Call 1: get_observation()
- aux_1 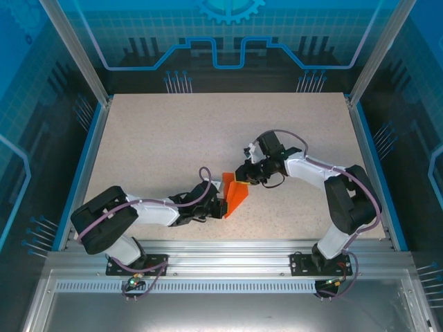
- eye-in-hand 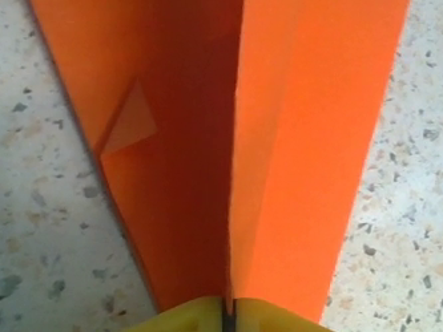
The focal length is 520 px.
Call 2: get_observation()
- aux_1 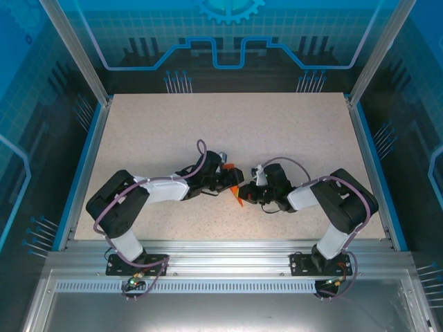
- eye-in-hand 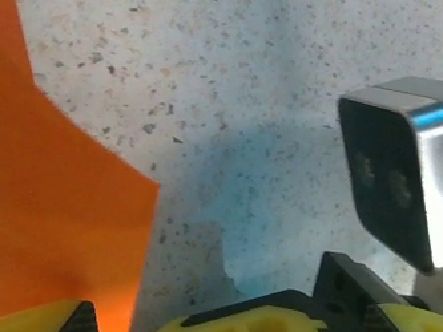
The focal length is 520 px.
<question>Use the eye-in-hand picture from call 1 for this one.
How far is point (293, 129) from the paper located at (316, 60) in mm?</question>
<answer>18 millimetres</answer>
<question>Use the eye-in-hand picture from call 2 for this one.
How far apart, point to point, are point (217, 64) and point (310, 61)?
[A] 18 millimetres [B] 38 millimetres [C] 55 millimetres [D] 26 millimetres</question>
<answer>[C]</answer>
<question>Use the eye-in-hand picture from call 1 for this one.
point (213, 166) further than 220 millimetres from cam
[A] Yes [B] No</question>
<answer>[B]</answer>
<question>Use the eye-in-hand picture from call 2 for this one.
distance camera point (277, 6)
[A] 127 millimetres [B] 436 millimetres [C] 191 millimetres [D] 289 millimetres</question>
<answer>[C]</answer>
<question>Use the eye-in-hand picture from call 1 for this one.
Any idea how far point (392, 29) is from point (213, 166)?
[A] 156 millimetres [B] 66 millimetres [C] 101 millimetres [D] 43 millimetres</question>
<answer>[B]</answer>
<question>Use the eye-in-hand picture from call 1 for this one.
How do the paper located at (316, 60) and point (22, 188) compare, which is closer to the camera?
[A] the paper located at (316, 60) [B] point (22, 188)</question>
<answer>[B]</answer>
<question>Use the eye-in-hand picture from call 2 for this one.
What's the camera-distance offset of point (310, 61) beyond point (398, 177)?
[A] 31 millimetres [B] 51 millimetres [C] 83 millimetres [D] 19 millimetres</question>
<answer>[C]</answer>
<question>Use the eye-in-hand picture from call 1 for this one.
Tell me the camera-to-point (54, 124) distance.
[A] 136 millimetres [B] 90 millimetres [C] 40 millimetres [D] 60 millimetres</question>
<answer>[B]</answer>
